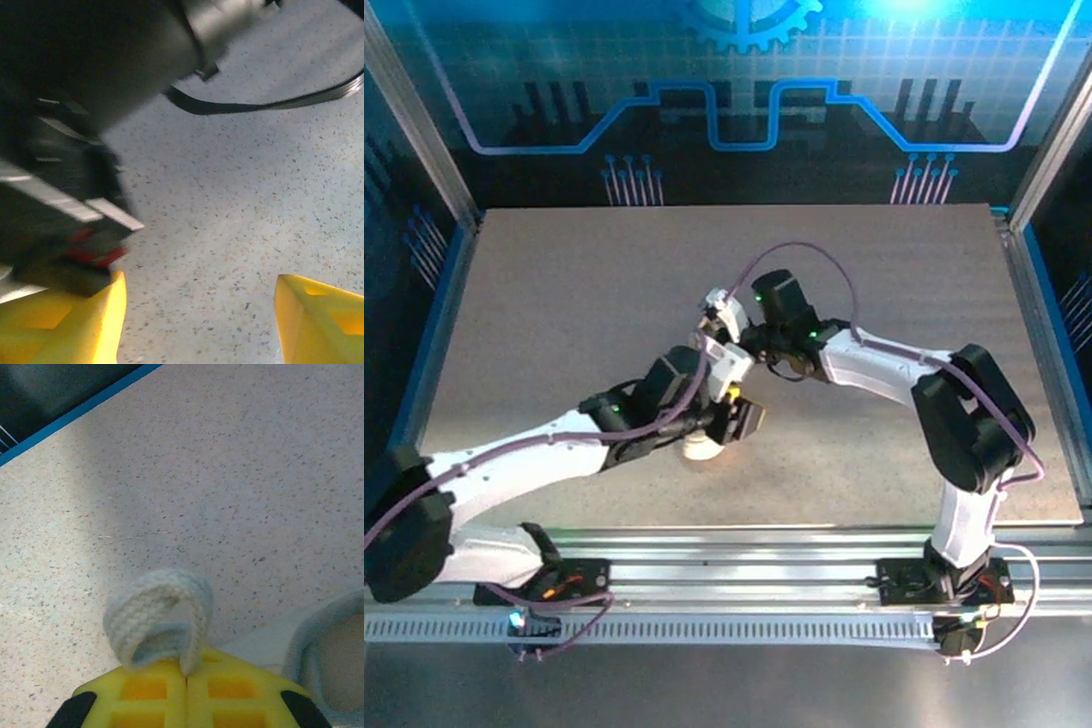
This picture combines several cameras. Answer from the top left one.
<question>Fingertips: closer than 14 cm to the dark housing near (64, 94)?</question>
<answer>Yes</answer>
